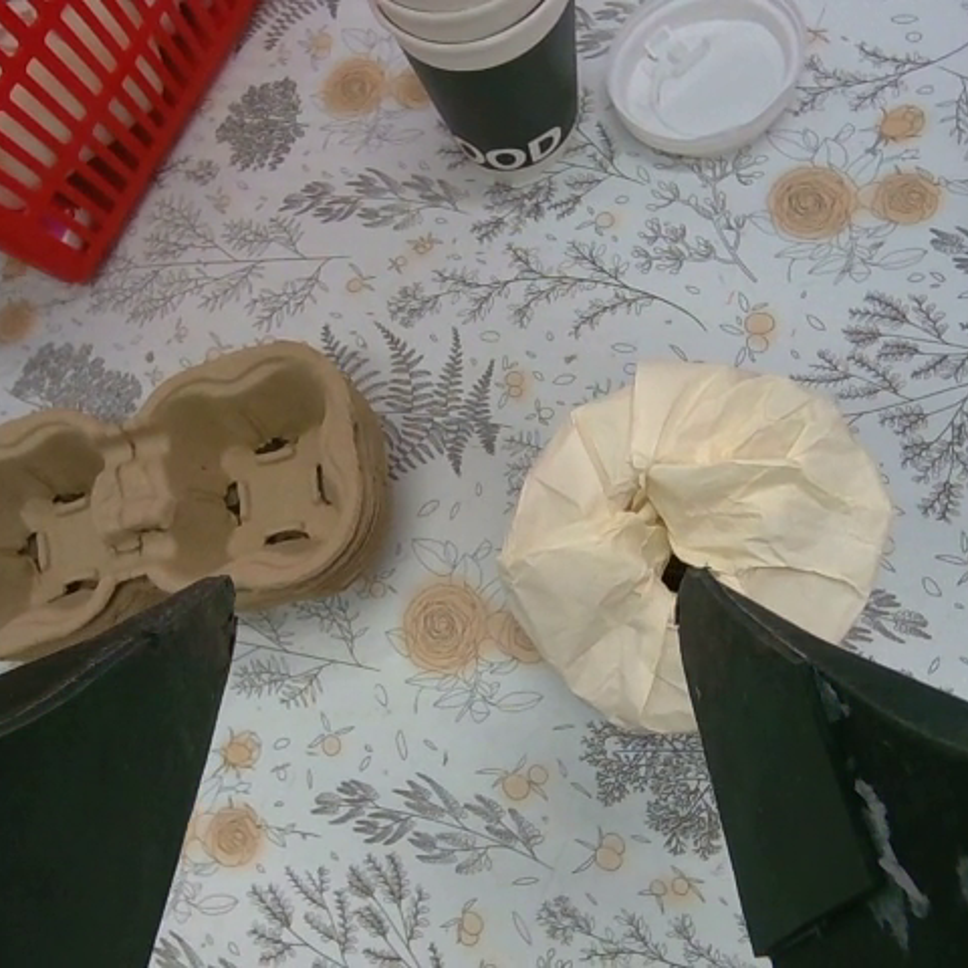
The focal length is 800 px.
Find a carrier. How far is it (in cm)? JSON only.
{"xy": [265, 474], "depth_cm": 37.2}
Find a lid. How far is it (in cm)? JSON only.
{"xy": [704, 69], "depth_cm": 39.3}
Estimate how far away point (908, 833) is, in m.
0.073
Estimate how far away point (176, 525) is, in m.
0.341
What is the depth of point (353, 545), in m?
0.320
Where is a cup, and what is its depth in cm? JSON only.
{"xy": [482, 69], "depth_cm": 32.8}
